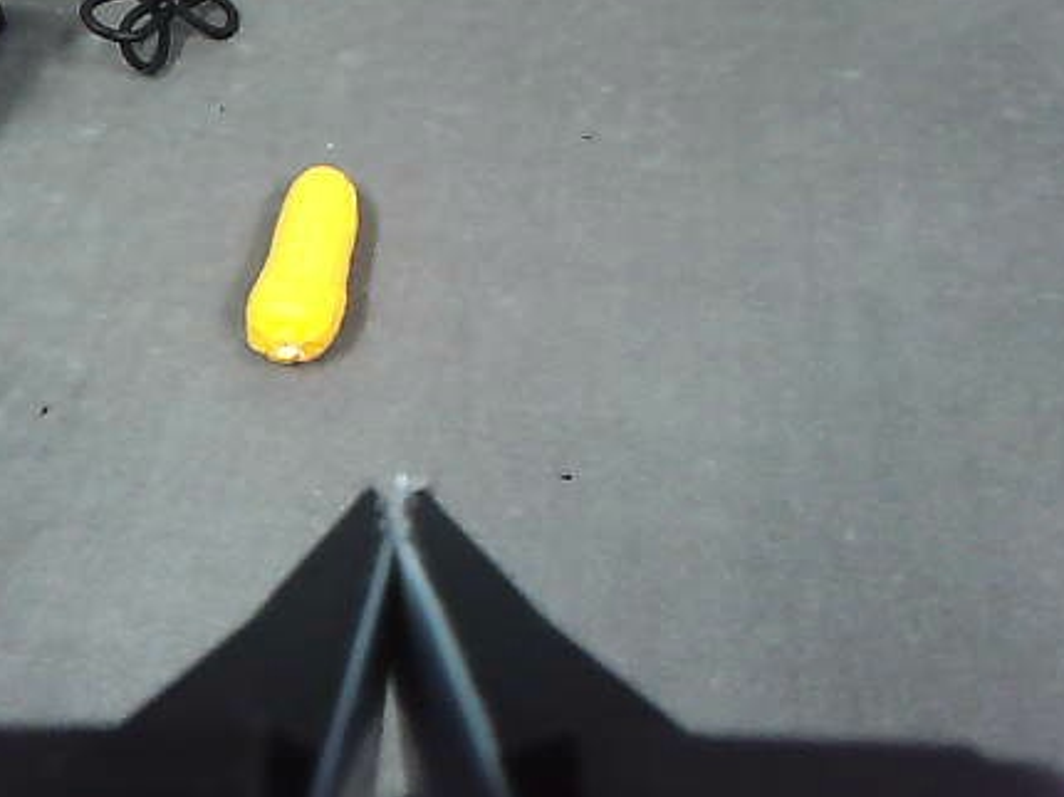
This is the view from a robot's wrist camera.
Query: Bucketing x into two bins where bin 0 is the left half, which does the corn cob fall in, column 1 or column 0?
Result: column 0
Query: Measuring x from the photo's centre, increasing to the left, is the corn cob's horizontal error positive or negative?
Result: positive
